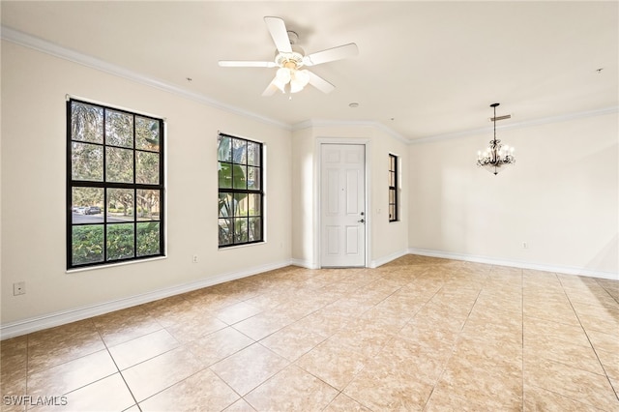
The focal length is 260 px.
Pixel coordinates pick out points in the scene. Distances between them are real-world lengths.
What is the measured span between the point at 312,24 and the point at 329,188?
3023mm

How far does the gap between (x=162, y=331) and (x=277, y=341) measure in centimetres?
114

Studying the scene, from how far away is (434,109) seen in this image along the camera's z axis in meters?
4.34

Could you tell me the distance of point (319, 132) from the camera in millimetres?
4945

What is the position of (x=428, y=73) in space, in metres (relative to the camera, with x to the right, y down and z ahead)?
(1.42, -1.58, 3.12)

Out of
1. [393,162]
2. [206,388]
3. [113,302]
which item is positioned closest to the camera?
[206,388]

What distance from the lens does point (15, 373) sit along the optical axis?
1.88 metres

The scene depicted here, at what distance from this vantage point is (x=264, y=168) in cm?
479

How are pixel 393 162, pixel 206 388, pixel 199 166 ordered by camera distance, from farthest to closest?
pixel 393 162, pixel 199 166, pixel 206 388

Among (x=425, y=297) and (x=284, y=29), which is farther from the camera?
(x=425, y=297)

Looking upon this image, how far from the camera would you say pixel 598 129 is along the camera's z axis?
14.2ft

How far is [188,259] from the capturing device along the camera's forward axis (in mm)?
3668

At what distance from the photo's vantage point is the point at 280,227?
5055 millimetres

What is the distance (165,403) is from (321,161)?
4097 millimetres

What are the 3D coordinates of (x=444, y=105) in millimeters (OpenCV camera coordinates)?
(2140, -1588, 4172)

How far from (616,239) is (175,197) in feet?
22.2

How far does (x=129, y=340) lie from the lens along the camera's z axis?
235 cm

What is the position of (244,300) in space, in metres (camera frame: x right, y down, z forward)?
(-0.83, 1.19, 3.33)

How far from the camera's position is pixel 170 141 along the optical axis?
11.5ft

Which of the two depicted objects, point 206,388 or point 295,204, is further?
point 295,204

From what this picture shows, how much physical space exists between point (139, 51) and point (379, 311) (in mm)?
3793

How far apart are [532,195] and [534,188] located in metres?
0.14

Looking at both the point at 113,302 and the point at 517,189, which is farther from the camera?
the point at 517,189
